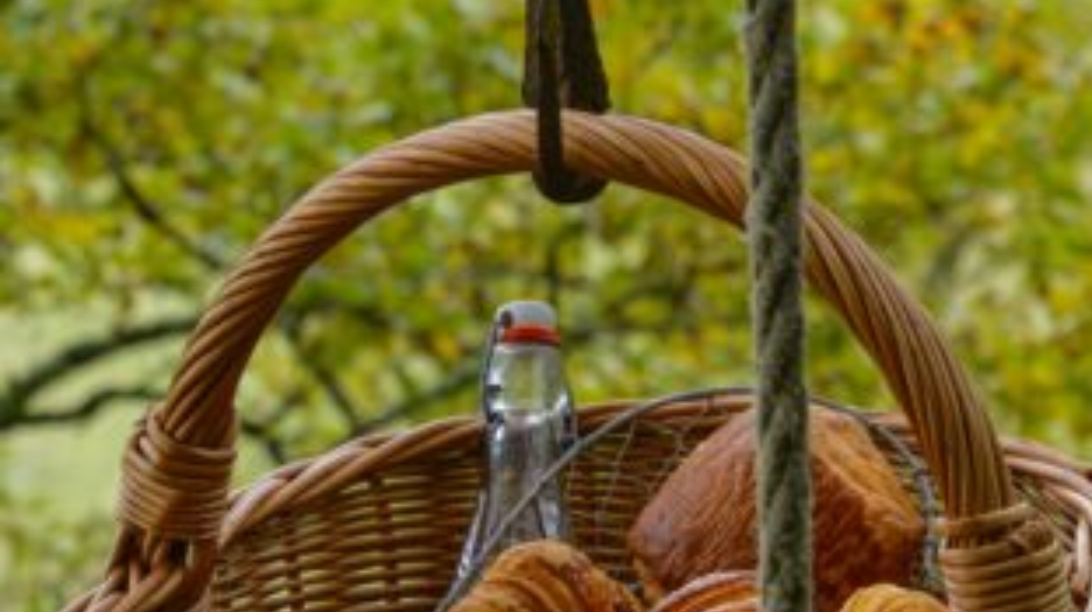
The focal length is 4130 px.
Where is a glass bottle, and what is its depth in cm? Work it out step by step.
Position in the image: (519, 435)
Opposite edges: (467, 582), (533, 306)
Apparent size = √((533 - 467)² + (582 - 306)²) = 284 px
Physical size ≈ 13.1 cm
Depth = focal length · physical size / apparent size = 4130 · 13.1 / 284 = 190.5 cm
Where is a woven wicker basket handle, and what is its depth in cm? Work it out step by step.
Position in the image: (705, 180)
Opposite edges: (215, 299), (999, 445)
Apparent size = √((999 - 215)² + (445 - 299)²) = 797 px
Physical size ≈ 30.9 cm
Depth = focal length · physical size / apparent size = 4130 · 30.9 / 797 = 160.1 cm
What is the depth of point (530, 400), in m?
1.891
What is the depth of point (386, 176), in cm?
163.7
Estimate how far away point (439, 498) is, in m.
1.943
